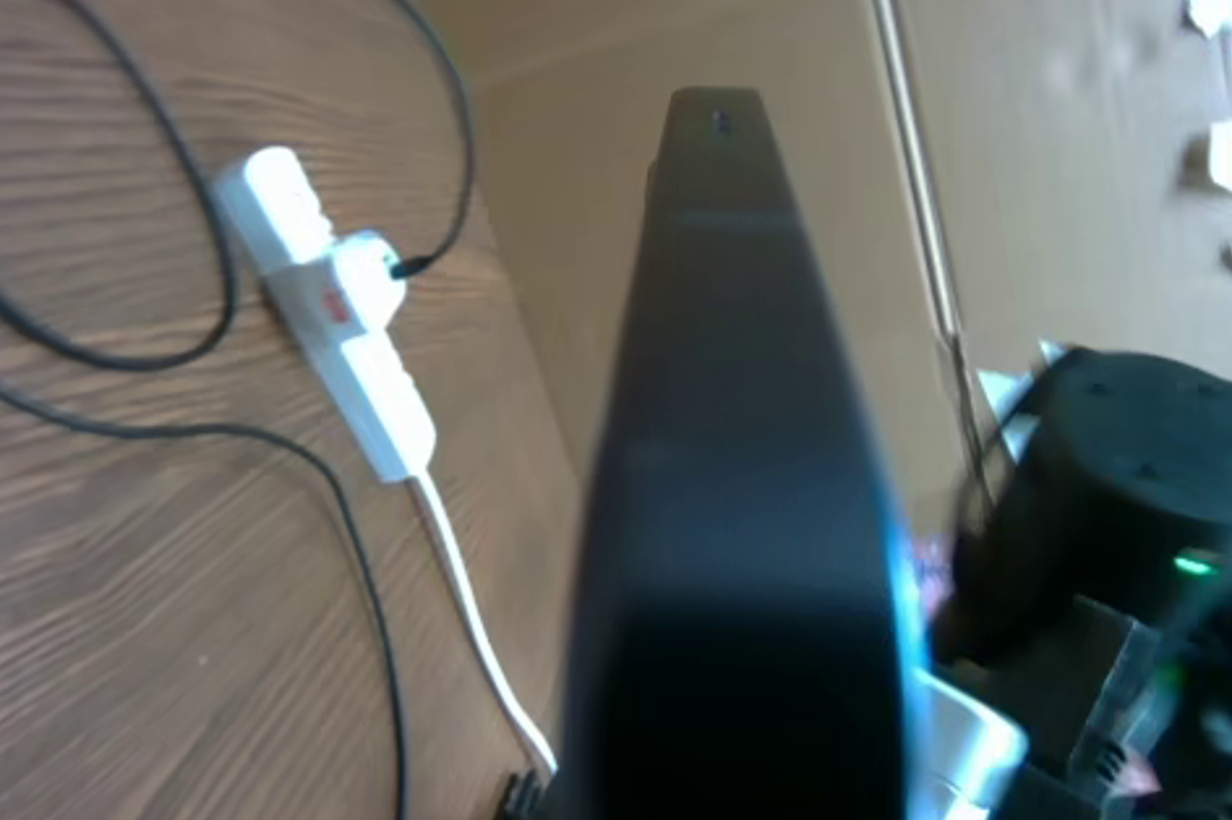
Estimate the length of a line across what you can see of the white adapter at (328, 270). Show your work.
Real size ≈ 20.2 cm
Edges: (256, 152), (434, 441)
Size in pixels = √((434 − 256)² + (441 − 152)²) = 339 px
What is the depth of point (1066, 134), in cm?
82.6
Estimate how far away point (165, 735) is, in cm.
32.7
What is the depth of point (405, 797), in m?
0.475
